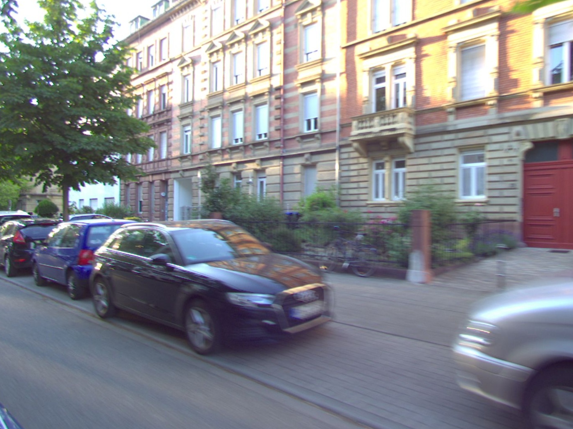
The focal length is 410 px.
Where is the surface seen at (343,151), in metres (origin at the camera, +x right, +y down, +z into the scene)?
(2.62, -2.80, 18.67)

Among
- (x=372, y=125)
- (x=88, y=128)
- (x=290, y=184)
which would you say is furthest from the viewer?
(x=290, y=184)

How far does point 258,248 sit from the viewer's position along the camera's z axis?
613cm

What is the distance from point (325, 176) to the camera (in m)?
19.6

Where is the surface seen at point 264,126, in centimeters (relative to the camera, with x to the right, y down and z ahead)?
(-119, -475, 2298)

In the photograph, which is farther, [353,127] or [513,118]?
[353,127]

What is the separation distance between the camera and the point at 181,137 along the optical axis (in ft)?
95.8

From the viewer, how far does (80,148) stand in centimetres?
1378

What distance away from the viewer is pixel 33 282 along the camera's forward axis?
969 centimetres

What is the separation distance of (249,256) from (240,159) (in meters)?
19.2

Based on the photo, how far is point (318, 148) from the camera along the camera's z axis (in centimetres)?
1986

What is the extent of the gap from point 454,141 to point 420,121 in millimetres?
1693

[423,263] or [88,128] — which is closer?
[423,263]

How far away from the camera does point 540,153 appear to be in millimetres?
13125

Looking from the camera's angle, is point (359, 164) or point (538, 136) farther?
point (359, 164)

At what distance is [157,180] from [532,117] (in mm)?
25606

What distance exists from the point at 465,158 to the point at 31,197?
187 feet

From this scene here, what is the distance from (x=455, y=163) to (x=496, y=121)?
6.65ft

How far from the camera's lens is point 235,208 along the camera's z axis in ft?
48.1

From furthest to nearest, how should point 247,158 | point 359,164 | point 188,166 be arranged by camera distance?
1. point 188,166
2. point 247,158
3. point 359,164

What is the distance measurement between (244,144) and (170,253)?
59.6 ft

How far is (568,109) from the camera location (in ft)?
39.7

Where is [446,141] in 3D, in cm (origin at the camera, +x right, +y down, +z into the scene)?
(607, -268, 1512)
